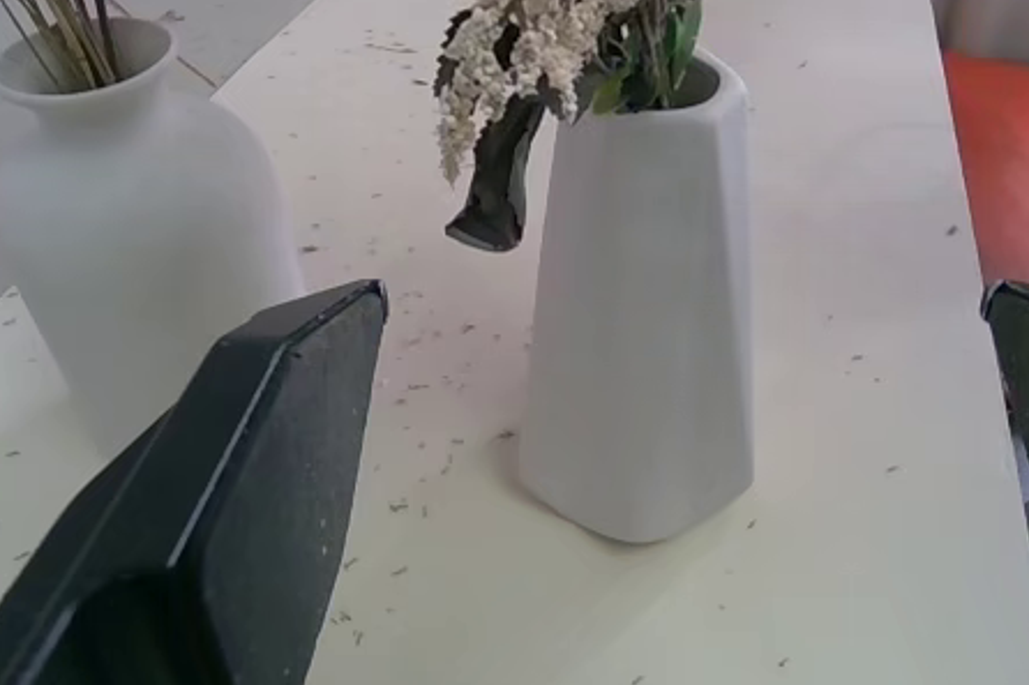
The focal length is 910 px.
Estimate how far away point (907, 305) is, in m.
0.361
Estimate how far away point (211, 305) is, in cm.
25.5
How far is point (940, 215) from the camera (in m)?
0.408
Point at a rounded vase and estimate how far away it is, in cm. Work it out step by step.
Location: (132, 229)
Edge pixels: (10, 275), (262, 146)
Apparent span = √((262 − 10)² + (275 − 146)²) = 283 px
Physical span ≈ 7.4 cm
Distance = focal length × physical span ÷ apparent span = 910 × 7.4 ÷ 283 = 23.8 cm
